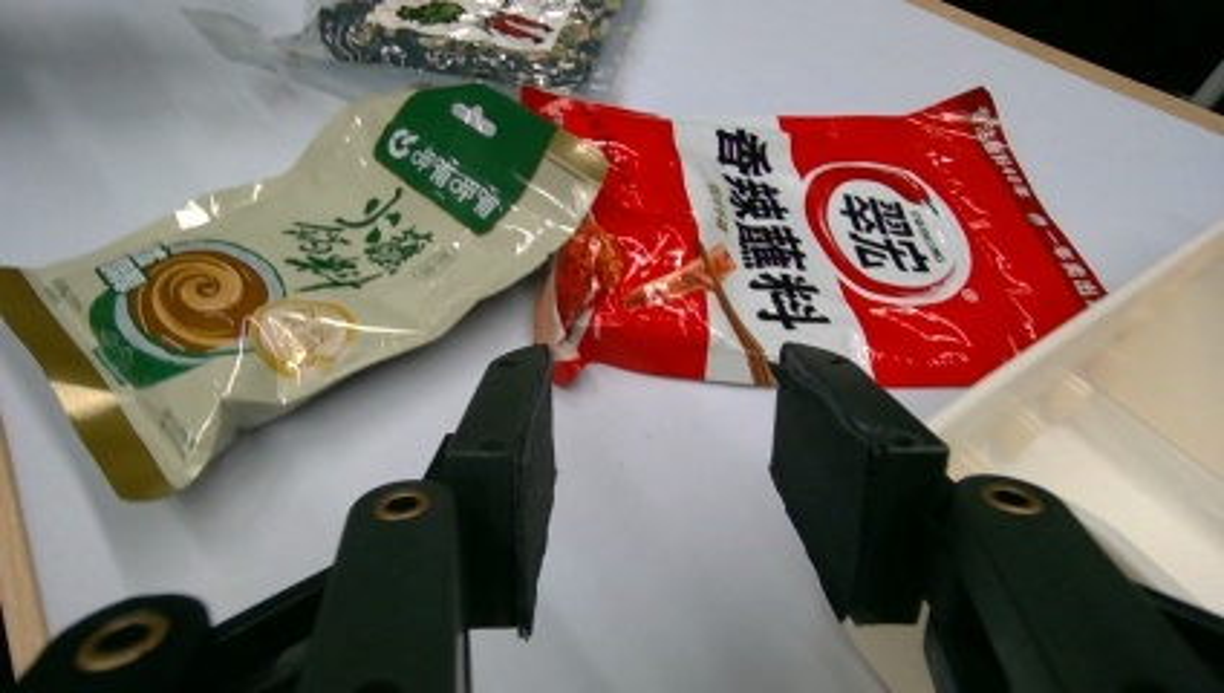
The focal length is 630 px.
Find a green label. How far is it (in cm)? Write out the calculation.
Pixel: (466, 140)
Edge pixels: (427, 198), (502, 95)
Span in pixels = √((502 - 427)² + (198 - 95)²) = 127 px
Real span ≈ 4.8 cm
Depth = focal length × real span / span in pixels = 630 × 4.8 / 127 = 23.8 cm
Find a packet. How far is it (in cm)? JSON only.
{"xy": [316, 267], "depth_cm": 21.5}
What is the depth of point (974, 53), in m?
0.37
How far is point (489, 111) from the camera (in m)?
0.23
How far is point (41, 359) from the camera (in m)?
0.18
